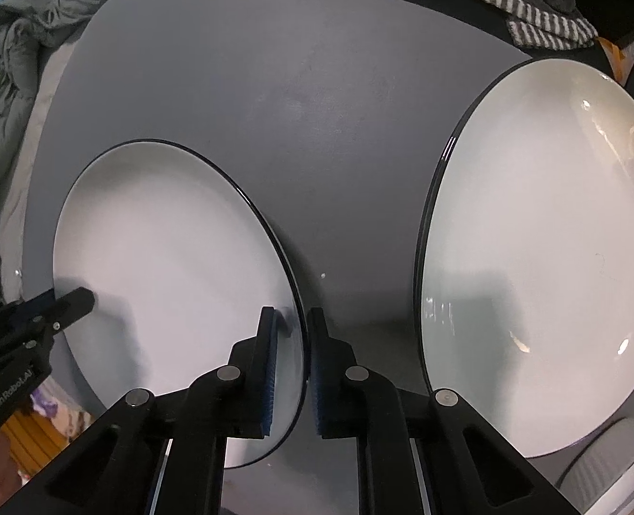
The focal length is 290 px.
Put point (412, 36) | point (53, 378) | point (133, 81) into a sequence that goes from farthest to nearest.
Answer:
point (53, 378) → point (133, 81) → point (412, 36)

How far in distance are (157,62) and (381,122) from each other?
0.14m

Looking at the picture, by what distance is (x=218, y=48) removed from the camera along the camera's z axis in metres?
0.13

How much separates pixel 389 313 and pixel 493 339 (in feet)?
0.17

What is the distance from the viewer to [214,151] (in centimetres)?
13.7

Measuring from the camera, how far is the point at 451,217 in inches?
3.54

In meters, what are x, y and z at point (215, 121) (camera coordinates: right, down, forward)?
(-0.052, -0.071, 0.135)

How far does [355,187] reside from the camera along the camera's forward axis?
129mm

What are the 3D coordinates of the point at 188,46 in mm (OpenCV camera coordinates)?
(-75, -128, 131)

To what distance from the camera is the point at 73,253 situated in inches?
5.40

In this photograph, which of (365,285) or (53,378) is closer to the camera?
(365,285)

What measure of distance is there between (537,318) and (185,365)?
18.7cm

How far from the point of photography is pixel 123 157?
0.377ft

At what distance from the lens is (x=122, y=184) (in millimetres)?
128

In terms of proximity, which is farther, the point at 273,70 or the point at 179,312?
the point at 179,312

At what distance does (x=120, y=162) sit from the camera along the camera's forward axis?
4.61 inches

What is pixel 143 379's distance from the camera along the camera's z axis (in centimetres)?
15.4

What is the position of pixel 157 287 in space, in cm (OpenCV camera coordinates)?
(-8.9, 1.8, 14.8)

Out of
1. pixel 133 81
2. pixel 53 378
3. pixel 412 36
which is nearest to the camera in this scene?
pixel 412 36

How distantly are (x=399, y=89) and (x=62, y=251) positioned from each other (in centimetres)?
21.1

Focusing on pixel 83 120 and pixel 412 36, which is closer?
pixel 412 36

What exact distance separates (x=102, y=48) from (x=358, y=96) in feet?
0.68

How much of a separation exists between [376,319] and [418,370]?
3.7 centimetres
